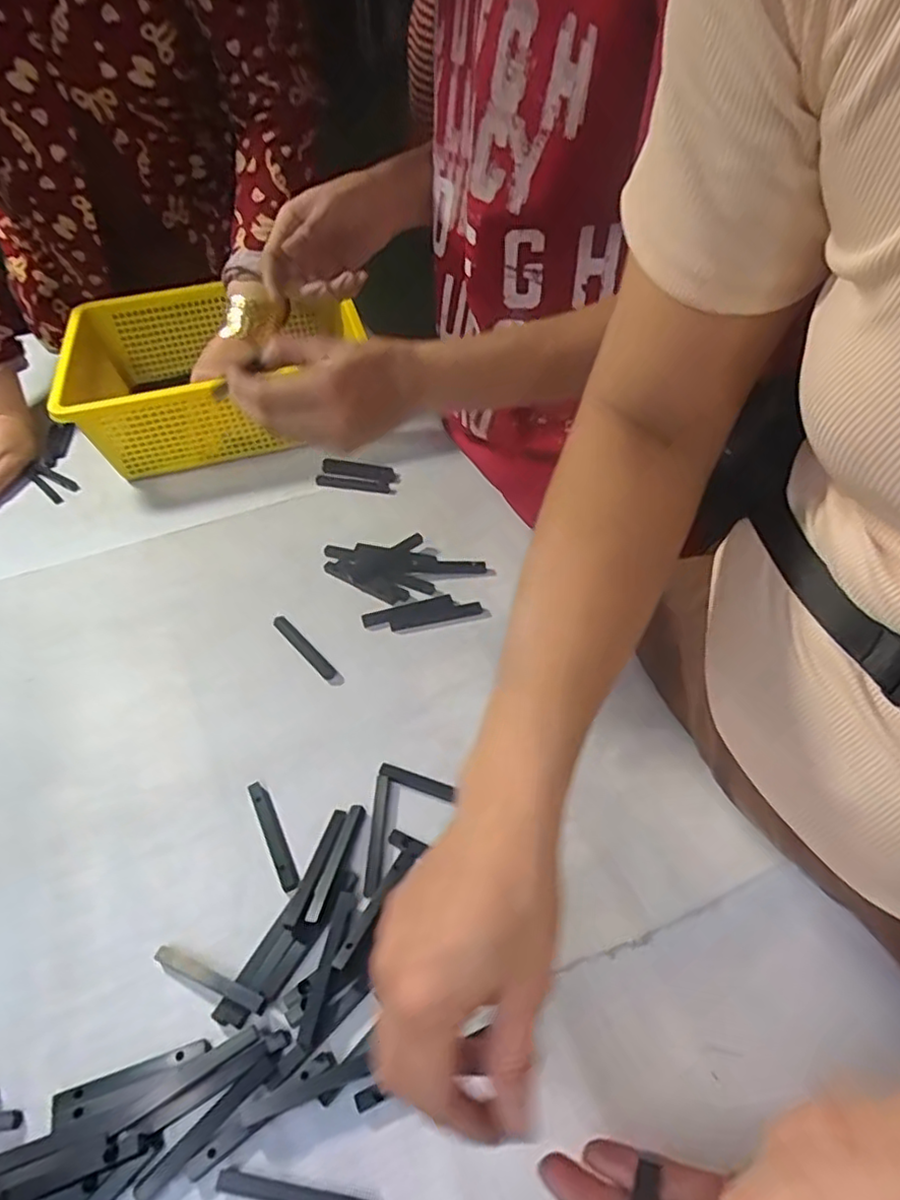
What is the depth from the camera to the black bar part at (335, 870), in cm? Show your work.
Edges: (359, 806), (311, 924)
Real span across the view ≈ 7.9 cm
Span in the image = √((359 - 311)² + (924 - 806)²) = 127 px
Focal length ≈ 650 px
Depth = focal length × real span / span in the image = 650 × 7.9 / 127 = 40.4 cm
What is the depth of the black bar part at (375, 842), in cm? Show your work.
Edges: (385, 775), (370, 896)
Real span across the view ≈ 7.9 cm
Span in the image = √((385 - 370)² + (896 - 775)²) = 122 px
Depth = focal length × real span / span in the image = 650 × 7.9 / 122 = 42.1 cm
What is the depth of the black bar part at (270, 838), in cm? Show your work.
Edges: (254, 782), (293, 890)
Real span across the view ≈ 7.4 cm
Span in the image = √((293 - 254)² + (890 - 782)²) = 115 px
Depth = focal length × real span / span in the image = 650 × 7.4 / 115 = 41.8 cm
